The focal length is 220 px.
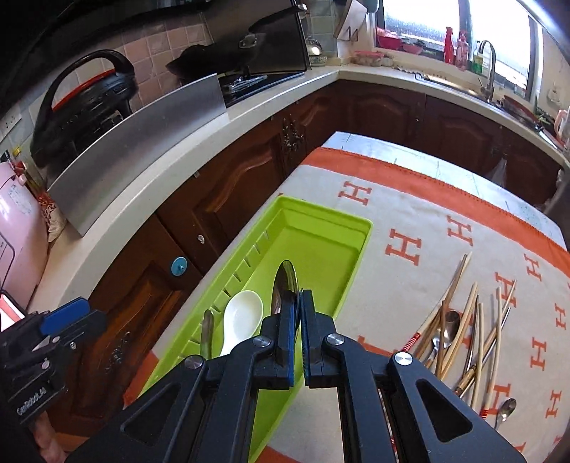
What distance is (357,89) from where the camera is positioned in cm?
68.3

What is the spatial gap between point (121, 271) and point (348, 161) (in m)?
0.425

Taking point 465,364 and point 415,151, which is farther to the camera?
point 415,151

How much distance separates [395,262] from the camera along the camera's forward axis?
244 millimetres

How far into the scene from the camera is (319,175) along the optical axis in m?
0.356

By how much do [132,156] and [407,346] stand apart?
425 millimetres

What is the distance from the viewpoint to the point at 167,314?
0.355m

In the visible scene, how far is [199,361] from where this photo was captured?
65 millimetres

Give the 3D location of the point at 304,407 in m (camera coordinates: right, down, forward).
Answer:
(0.008, 0.150, 0.161)

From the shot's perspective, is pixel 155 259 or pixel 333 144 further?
pixel 333 144

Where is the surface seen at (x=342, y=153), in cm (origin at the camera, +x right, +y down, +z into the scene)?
(9.1, -17.8, 39.3)

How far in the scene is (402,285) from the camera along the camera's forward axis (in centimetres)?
22.5

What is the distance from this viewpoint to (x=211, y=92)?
1.040 feet

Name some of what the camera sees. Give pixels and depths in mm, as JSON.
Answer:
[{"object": "dark cabinet doors", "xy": [228, 192], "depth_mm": 427}, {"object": "white ceramic spoon", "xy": [242, 318], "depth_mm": 213}, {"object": "orange-and-white cloth", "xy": [402, 213], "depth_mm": 289}]

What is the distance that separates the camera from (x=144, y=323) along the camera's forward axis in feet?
1.005

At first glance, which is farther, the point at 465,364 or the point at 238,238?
the point at 238,238

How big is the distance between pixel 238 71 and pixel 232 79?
39 mm

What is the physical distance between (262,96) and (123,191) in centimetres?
36.3
